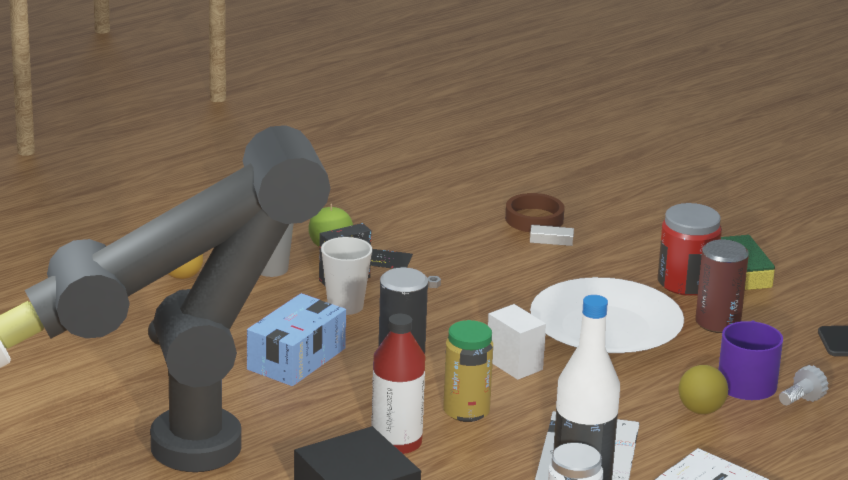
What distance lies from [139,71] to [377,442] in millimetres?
1372

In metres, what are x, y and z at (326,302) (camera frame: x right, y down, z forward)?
(-0.137, 0.088, 3.182)

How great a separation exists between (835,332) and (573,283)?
38.6 cm

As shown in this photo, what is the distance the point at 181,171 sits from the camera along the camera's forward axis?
145.27 inches

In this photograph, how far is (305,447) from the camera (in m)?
2.861

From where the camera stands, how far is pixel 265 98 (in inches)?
155.93

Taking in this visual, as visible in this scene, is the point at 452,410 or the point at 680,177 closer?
the point at 452,410

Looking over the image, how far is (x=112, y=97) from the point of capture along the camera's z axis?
3943 mm

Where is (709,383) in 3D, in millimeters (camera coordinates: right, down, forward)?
(382, 192, 3035)

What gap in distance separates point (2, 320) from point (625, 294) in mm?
975

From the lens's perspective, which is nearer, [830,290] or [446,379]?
[446,379]

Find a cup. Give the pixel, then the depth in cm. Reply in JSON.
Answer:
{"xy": [346, 272], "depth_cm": 324.3}

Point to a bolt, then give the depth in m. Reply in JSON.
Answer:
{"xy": [806, 386], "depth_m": 3.088}

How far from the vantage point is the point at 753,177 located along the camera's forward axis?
12.274 feet

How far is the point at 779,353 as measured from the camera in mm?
3099

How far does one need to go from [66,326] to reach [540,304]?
78.1 cm

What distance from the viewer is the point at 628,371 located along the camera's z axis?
316.8 centimetres

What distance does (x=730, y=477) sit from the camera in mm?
2824

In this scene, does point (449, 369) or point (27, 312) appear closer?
point (27, 312)
